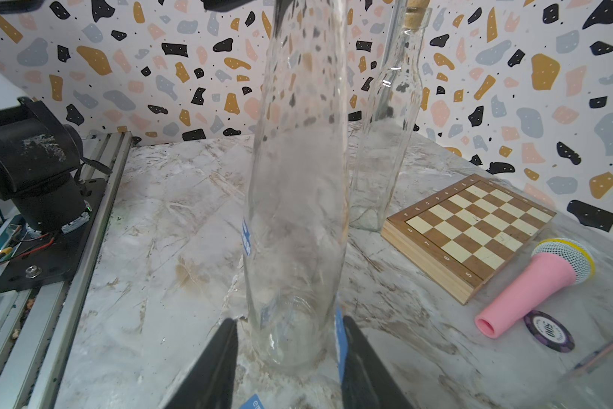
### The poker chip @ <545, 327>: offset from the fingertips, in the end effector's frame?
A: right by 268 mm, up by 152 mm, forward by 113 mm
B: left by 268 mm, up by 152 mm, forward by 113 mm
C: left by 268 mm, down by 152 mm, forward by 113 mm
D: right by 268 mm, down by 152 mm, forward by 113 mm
D

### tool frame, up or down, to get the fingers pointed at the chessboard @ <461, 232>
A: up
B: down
B

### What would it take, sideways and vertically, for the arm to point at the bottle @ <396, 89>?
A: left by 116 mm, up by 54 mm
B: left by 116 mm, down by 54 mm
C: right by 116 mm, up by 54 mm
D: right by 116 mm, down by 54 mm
C

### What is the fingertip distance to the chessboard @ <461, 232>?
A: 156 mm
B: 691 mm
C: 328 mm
C

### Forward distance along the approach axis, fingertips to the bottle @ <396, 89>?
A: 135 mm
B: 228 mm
B

